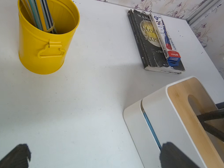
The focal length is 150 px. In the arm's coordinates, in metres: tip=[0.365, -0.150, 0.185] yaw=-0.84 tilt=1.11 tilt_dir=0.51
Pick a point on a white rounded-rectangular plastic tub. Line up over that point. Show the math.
White rounded-rectangular plastic tub: at (135, 128)
Spot straight below the gripper: (51, 164)
Gap right in the image ≈ 0.148 m
Gap up in the image ≈ 0.058 m
Image right, in the arm's axes = (cos(yaw), sin(yaw)) = (cos(-0.84), sin(-0.84)) = (0.667, -0.745)
Image up, in the arm's axes = (-sin(yaw), cos(yaw)) = (0.745, 0.667)
Move = gap right × image right + gap up × image up = 0.148 × (0.667, -0.745) + 0.058 × (0.745, 0.667) = (0.142, -0.072) m
Goal = tip + move = (0.365, -0.150) + (0.142, -0.072) = (0.507, -0.222) m
Distance to move = √(0.142² + (-0.072)²) = 0.159 m
Lined up to begin with (within 0.02 m)? 0.159 ≥ 0.02, so no
